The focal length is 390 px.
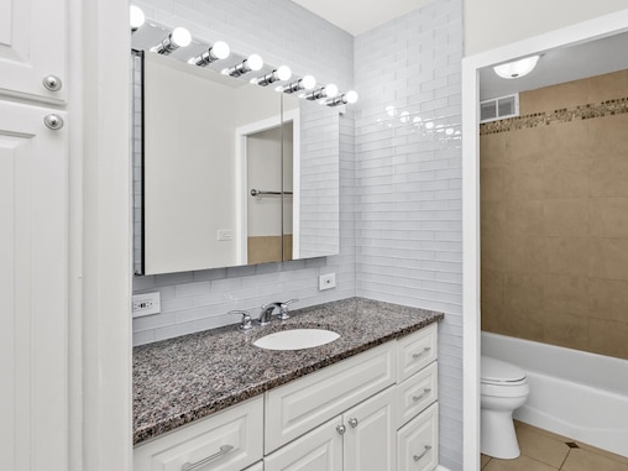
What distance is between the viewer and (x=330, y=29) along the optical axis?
2198 mm

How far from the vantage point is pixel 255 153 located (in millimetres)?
1835

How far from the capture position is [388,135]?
2.19 metres

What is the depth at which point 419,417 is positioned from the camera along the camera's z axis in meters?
1.86

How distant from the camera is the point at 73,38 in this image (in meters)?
0.71

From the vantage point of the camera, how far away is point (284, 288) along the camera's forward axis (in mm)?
2029

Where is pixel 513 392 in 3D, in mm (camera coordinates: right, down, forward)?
(1153, 903, 2207)

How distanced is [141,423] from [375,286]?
1580 mm

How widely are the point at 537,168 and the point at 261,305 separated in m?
2.51

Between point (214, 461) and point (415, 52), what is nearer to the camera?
point (214, 461)

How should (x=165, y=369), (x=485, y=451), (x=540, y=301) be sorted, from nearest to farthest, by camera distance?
(x=165, y=369) < (x=485, y=451) < (x=540, y=301)

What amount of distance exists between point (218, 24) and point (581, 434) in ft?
10.0

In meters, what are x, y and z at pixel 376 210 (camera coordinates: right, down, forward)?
(0.37, -0.15, 2.28)

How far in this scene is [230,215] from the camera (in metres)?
1.75

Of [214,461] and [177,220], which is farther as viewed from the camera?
[177,220]

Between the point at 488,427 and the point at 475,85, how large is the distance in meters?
1.92

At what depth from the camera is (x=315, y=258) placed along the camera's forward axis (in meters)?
2.18

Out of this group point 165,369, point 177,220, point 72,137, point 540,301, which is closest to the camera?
point 72,137

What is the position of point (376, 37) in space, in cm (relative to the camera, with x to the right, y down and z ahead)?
(37, -116, 223)

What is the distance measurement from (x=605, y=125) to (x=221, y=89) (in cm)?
269

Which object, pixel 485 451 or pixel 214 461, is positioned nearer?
pixel 214 461

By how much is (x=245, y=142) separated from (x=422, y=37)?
3.67ft

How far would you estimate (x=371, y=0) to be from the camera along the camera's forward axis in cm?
197
